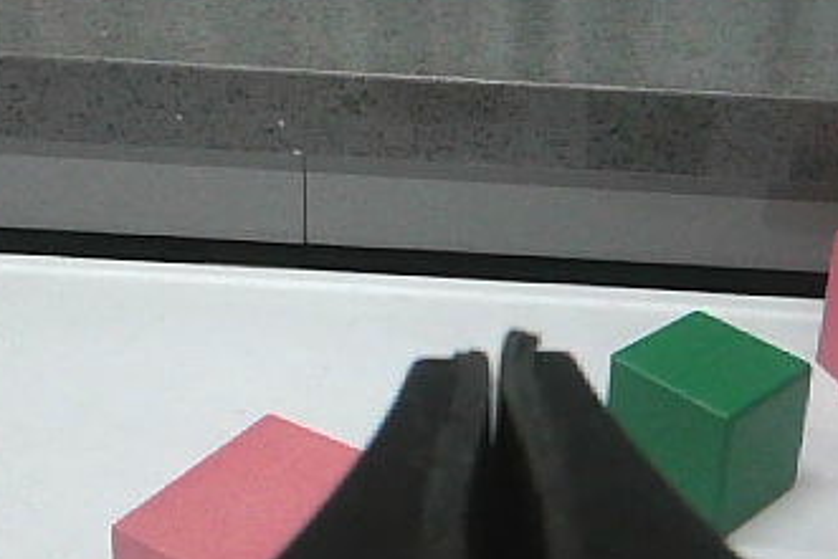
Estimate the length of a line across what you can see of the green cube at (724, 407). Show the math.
True size ~ 7.0 cm
Edge pixels: (655, 330), (794, 484)
Size in the image = sqrt((794 - 655)**2 + (484 - 330)**2) = 207 px
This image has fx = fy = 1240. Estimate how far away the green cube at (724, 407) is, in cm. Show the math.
Distance from the camera = focal length * true size / size in the image = 1240 * 7.0 / 207 = 41.9 cm
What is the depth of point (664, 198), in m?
0.554
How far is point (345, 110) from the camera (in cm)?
53.5
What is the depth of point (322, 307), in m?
0.538
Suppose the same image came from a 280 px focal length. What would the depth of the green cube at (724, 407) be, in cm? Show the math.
Distance from the camera = focal length * true size / size in the image = 280 * 7.0 / 207 = 9.5 cm
